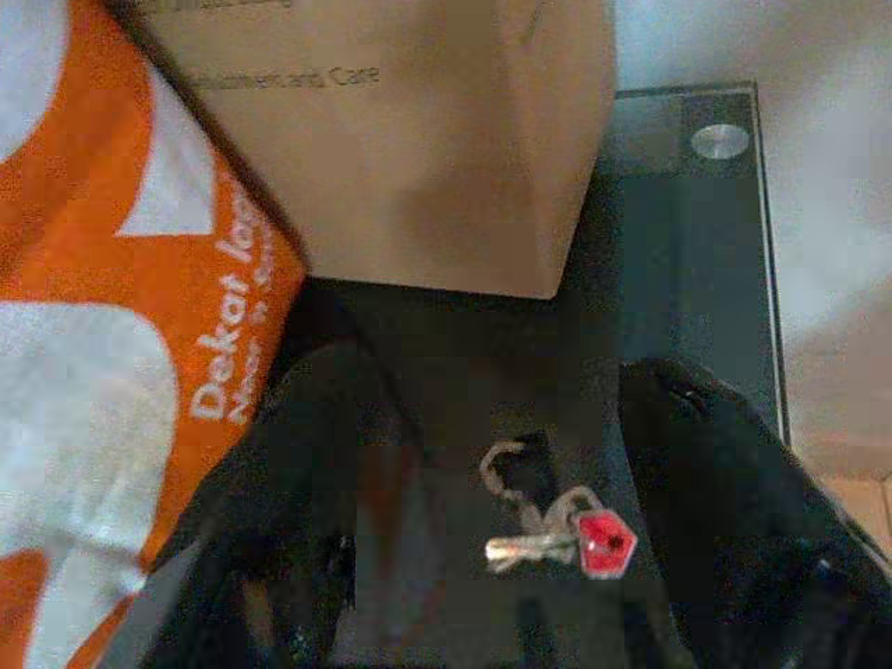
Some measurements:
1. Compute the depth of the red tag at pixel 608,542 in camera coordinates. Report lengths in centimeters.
19.5 centimeters
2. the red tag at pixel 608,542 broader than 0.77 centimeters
Yes
